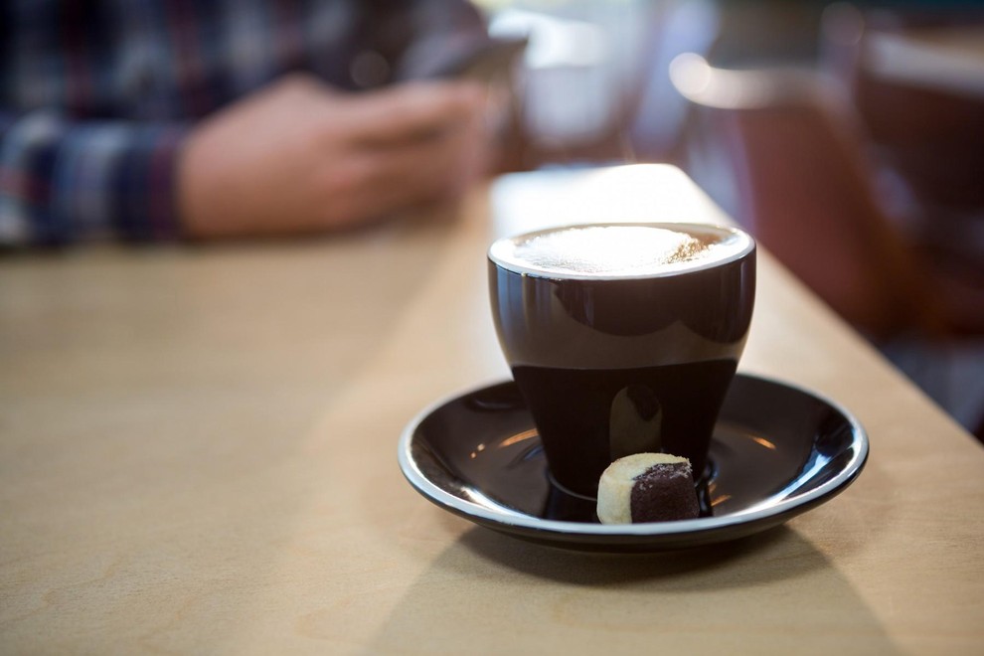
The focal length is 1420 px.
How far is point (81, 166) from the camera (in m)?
0.923
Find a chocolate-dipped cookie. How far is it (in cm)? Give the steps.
Location: (647, 490)
Endpoints: (598, 495), (693, 485)
Apparent size = √((693 − 598)² + (495 − 485)²) = 96 px
Actual size ≈ 2.8 cm
Distance = focal length × actual size / apparent size = 1420 × 2.8 / 96 = 41.4 cm
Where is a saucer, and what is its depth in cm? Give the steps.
Location: (740, 481)
Endpoints: (407, 473), (864, 461)
Apparent size = √((864 − 407)² + (473 − 461)²) = 457 px
Actual size ≈ 14.8 cm
Distance = focal length × actual size / apparent size = 1420 × 14.8 / 457 = 46.0 cm
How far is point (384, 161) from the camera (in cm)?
91.1
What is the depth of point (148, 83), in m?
1.126
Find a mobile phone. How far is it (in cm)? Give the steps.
Location: (470, 62)
Endpoints: (401, 75), (525, 51)
Apparent size = √((525 − 401)² + (75 − 51)²) = 126 px
Actual size ≈ 8.0 cm
Distance = focal length × actual size / apparent size = 1420 × 8.0 / 126 = 90.2 cm
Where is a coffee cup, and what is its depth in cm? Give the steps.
Location: (623, 338)
Endpoints: (540, 437), (715, 227)
Apparent size = √((715 − 540)² + (437 − 227)²) = 273 px
Actual size ≈ 8.6 cm
Distance = focal length × actual size / apparent size = 1420 × 8.6 / 273 = 44.7 cm
